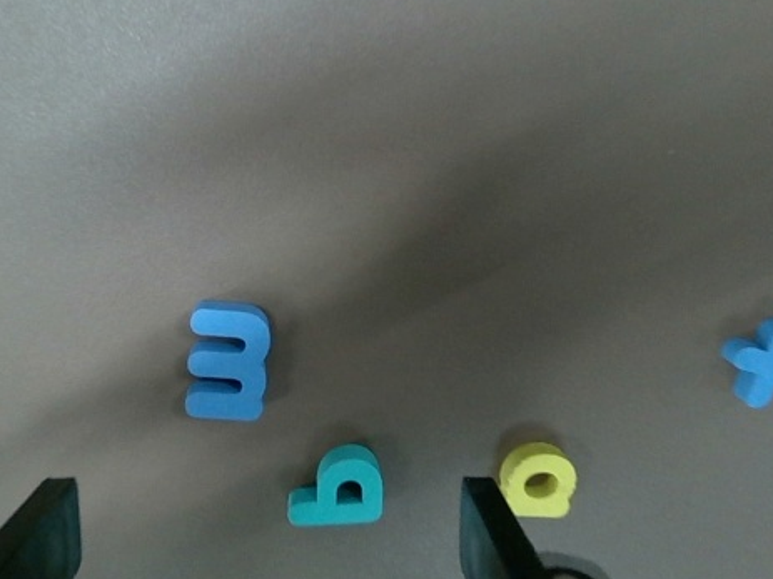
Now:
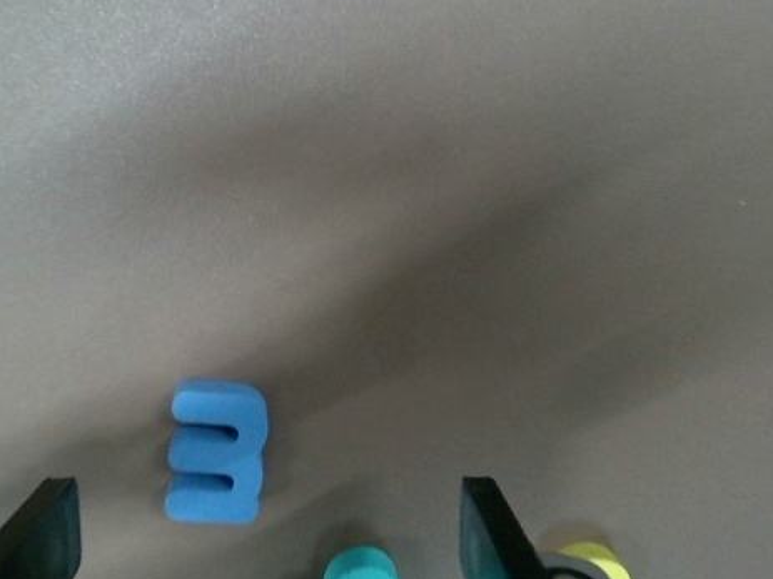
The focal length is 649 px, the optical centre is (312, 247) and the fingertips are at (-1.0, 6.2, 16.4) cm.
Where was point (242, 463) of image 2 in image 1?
[248, 370]
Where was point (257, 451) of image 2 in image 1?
[261, 360]
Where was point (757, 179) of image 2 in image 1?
[683, 131]
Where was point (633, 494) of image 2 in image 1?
[579, 402]
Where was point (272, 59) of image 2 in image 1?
[272, 29]
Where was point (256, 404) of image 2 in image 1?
[260, 321]
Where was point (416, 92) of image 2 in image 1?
[393, 58]
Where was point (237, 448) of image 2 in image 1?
[244, 357]
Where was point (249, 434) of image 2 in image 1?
[254, 346]
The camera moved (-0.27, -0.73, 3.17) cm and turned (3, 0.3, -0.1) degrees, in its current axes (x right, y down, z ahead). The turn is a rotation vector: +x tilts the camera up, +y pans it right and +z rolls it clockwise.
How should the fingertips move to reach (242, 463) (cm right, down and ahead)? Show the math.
Same point in image 1: (248, 370)
Lens distortion: small
Without the rotation = (248, 370) rotated by (-3, -0.3, 0.1) degrees = (244, 406)
Parallax in y = 406 - 463 = -57 px
Pixels from centre = 406 - 247 = 159 px
Depth = (focal length * move down - pixels from centre * move ahead) / parallax = (649 * (-0.73) - 159 * 3.17) / (-57) = (-473.77 - 504.03) / (-57) = -977.8 / (-57) = 17.2 cm
Right of the camera = (x - centre x) * depth / focal length = (242 - 312) * 17.2 / 649 = -1.9 cm
Down from the camera = (y - centre y) * depth / focal length = (463 - 247) * 17.2 / 649 = 5.7 cm
Offset = (right, down, depth) - fingertips = (-1.9, 5.7, 17.2) - (-1.0, 6.2, 16.4) = (-0.9, -0.5, 0.8) cm
Between the fingers? maybe
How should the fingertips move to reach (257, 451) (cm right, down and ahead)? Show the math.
Same point in image 1: (261, 360)
Lens distortion: small
Without the rotation = (261, 360) rotated by (-3, -0.3, 0.1) degrees = (257, 395)
Parallax in y = 395 - 451 = -56 px
Pixels from centre = 395 - 247 = 148 px
Depth = (focal length * move down - pixels from centre * move ahead) / parallax = (649 * (-0.73) - 148 * 3.17) / (-56) = (-473.77 - 469.16) / (-56) = -942.93 / (-56) = 16.8 cm
Right of the camera = (x - centre x) * depth / focal length = (257 - 312) * 16.8 / 649 = -1.4 cm
Down from the camera = (y - centre y) * depth / focal length = (451 - 247) * 16.8 / 649 = 5.3 cm
Offset = (right, down, depth) - fingertips = (-1.4, 5.3, 16.8) - (-1.0, 6.2, 16.4) = (-0.4, -0.9, 0.4) cm
Between the fingers? yes
